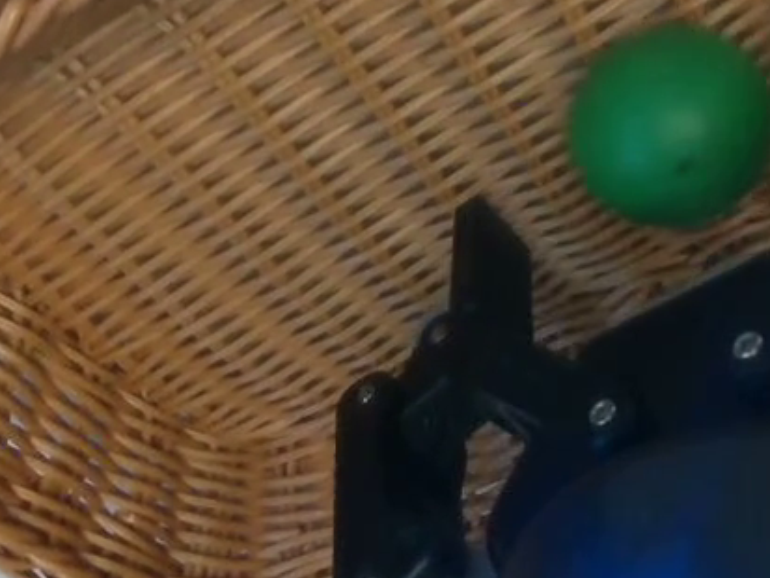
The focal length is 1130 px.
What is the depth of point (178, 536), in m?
0.323
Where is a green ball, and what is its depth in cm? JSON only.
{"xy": [672, 122], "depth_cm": 23.5}
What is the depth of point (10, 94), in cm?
25.9
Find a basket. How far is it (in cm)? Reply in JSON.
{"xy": [211, 163], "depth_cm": 27.3}
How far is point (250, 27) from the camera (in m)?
0.253
